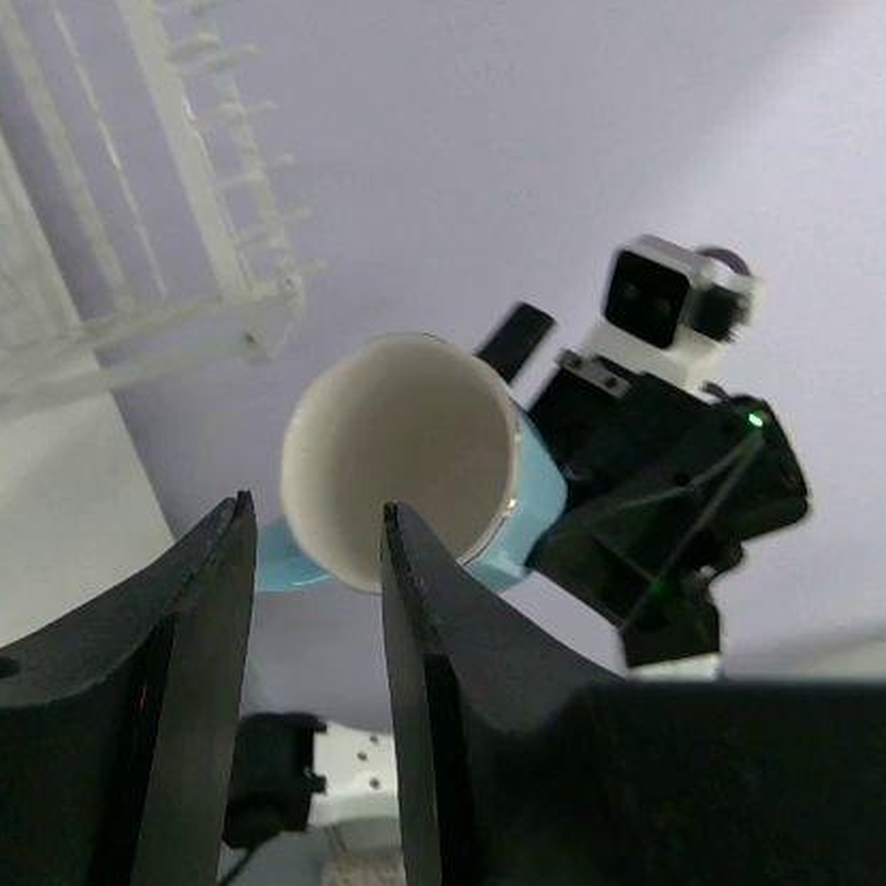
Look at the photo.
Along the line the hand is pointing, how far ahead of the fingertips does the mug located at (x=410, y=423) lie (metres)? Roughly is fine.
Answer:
0.09 metres
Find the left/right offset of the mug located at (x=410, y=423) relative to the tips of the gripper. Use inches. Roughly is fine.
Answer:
1 inch right
